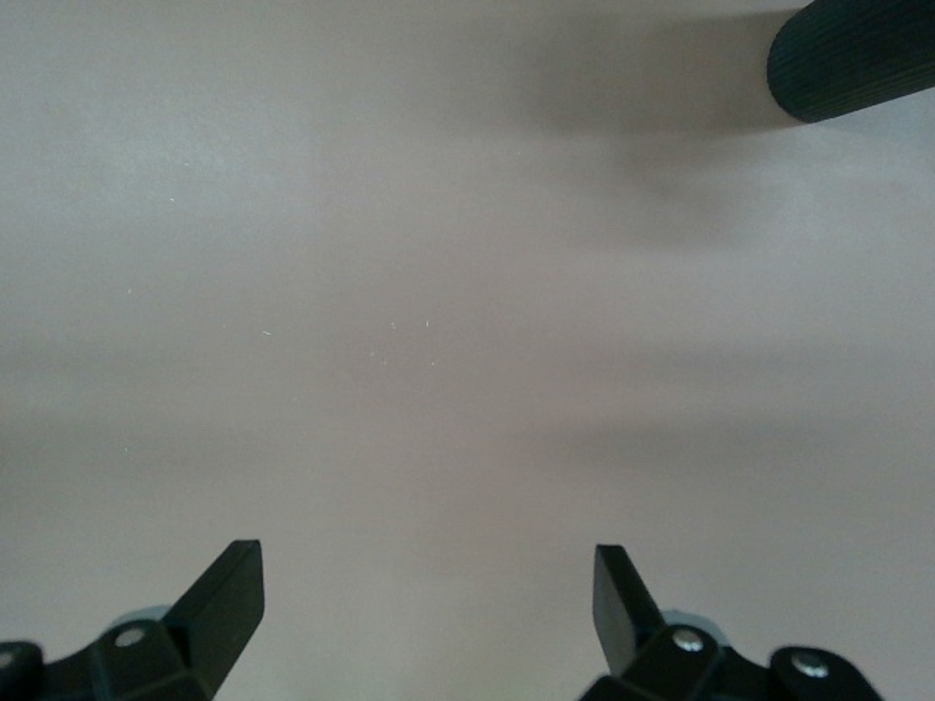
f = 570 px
Prompt: sideways and vertical correction to aim the gripper at the black cylinder near <853, 59> (centimetres)?
Response: right 27.3 centimetres, up 23.2 centimetres

Prompt: In the approach direction, what's the distance between the fingertips and the black cylinder near <853, 59> (centimetres)?
Response: 24.2 centimetres

